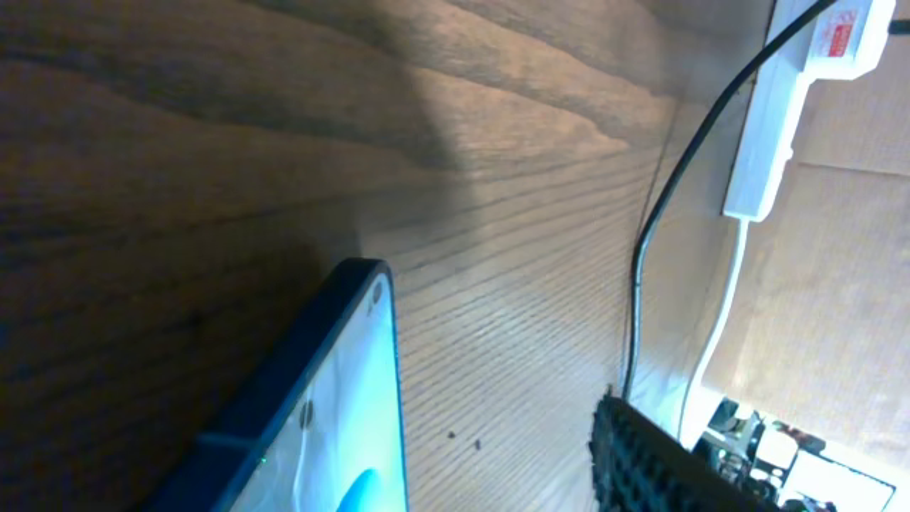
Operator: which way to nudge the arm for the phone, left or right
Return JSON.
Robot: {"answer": "left"}
